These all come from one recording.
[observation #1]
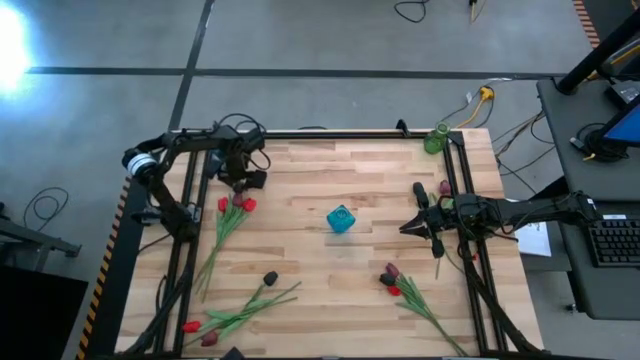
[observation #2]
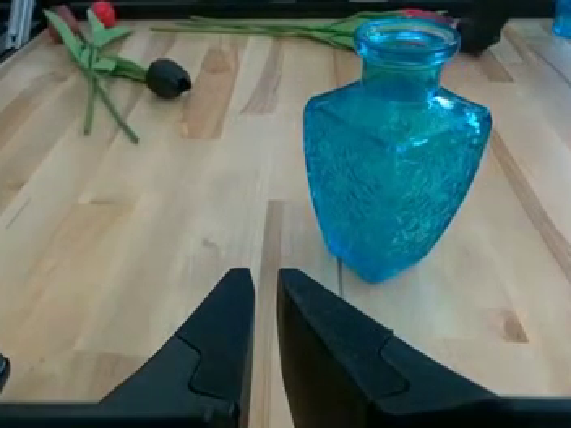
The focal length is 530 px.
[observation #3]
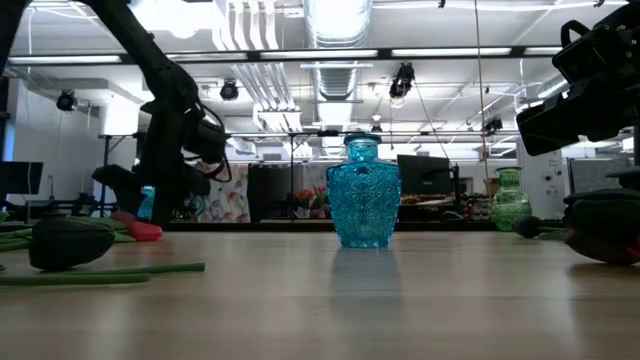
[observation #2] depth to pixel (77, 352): 25 centimetres
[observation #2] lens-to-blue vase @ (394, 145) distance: 23 centimetres
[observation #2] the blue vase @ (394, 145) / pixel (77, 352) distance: 18 centimetres
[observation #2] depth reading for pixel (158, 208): 34 centimetres
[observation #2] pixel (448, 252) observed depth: 31 centimetres
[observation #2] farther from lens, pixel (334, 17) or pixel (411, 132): Pixel (334, 17)
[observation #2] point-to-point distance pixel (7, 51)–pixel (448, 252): 57 centimetres
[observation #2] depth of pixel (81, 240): 31 centimetres
